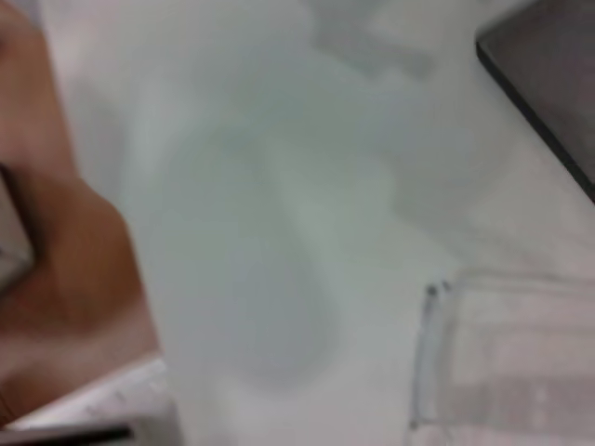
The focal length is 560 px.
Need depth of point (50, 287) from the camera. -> 128.1 cm.
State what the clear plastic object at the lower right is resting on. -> The clear plastic object is on a pale, whitish surface.
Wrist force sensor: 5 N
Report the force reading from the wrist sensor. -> 5 N
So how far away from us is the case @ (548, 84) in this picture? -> 30.3 cm.
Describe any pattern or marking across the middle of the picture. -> There are soft, blurry grey and greenish patches, like shadows or reflections.
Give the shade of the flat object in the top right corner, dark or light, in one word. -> Dark
